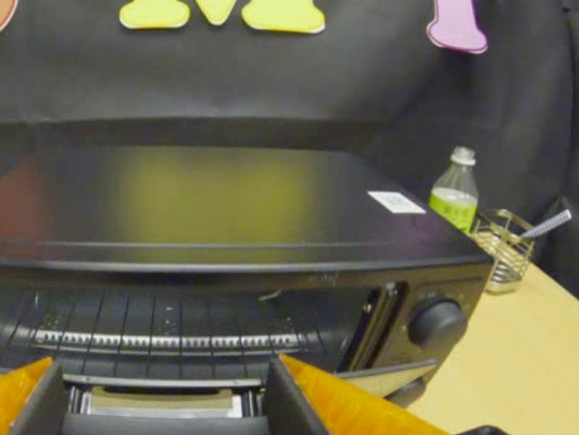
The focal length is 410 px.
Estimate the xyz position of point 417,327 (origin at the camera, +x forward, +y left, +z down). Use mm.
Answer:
(213, -76, 69)

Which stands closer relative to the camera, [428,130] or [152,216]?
[152,216]

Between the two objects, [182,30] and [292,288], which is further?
[182,30]

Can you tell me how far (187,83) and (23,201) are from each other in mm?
480

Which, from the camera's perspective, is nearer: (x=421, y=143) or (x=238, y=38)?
(x=238, y=38)

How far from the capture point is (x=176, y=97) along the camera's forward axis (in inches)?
24.70

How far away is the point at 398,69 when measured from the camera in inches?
28.28

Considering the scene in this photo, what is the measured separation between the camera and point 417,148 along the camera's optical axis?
79.2 centimetres

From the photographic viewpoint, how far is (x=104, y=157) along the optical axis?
0.321 metres

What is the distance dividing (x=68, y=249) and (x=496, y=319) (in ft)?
1.581

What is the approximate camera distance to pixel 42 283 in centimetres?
15.5

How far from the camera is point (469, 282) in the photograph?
0.705 ft

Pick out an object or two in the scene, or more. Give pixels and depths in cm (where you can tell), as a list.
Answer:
- wire basket [503,247]
- wire rack [168,328]
- clear bottle [455,194]
- black toaster oven [209,213]: 23.3 cm
- round wooden table [546,368]

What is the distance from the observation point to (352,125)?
0.734 meters

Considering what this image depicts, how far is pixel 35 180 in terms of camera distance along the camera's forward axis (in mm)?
253

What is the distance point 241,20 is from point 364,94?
268 mm

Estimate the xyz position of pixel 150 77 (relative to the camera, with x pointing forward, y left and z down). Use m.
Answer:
(0.604, 0.218, -0.269)

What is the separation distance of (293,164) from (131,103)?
0.401 m
